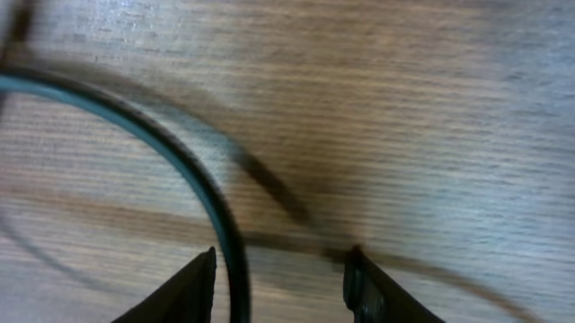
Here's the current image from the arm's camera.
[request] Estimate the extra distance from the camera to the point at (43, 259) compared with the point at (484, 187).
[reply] about 4.4 centimeters
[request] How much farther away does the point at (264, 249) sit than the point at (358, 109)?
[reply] about 3.1 centimeters
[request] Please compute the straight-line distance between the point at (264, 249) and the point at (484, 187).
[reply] about 6.7 centimeters
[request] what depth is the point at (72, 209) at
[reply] about 10.0 centimeters
